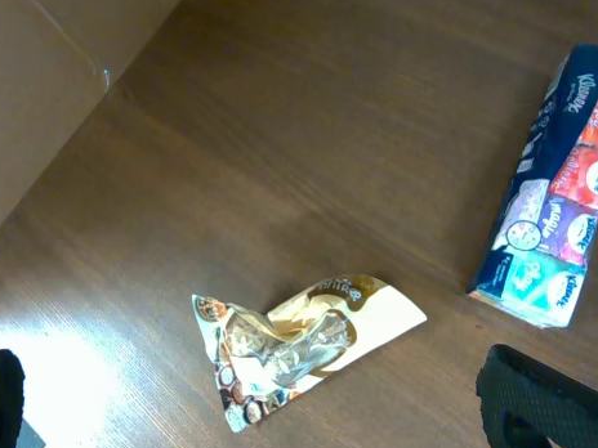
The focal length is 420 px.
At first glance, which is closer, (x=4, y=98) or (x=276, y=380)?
(x=276, y=380)

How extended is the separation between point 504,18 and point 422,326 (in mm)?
374

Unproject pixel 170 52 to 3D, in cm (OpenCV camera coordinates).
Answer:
(-18.1, -24.2, 57.6)

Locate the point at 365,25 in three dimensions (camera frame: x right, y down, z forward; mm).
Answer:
(83, -253, 537)

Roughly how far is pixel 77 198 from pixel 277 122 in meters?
0.280

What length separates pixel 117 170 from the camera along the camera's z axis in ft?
1.749

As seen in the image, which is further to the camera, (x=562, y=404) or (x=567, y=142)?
(x=567, y=142)

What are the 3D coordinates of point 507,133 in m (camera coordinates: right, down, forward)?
(0.224, -0.098, 0.466)

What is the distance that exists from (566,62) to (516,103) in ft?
0.192

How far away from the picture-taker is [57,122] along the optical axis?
1.740 feet

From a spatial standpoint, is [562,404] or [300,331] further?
[300,331]

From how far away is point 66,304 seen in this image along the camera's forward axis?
19.28 inches

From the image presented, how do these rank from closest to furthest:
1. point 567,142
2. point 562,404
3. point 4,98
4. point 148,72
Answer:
1. point 562,404
2. point 567,142
3. point 4,98
4. point 148,72

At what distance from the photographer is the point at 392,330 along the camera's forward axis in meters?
0.400

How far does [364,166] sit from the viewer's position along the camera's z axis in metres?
0.480

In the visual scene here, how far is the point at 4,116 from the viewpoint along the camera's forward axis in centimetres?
46.4

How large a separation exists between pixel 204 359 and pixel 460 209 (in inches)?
12.43

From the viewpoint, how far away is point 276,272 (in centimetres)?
46.0

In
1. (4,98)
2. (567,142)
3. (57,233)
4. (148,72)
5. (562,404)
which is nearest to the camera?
(562,404)

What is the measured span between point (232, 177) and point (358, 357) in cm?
25.0

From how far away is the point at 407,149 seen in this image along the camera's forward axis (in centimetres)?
47.8

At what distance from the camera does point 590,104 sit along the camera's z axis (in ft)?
1.299

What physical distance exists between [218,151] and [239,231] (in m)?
0.109
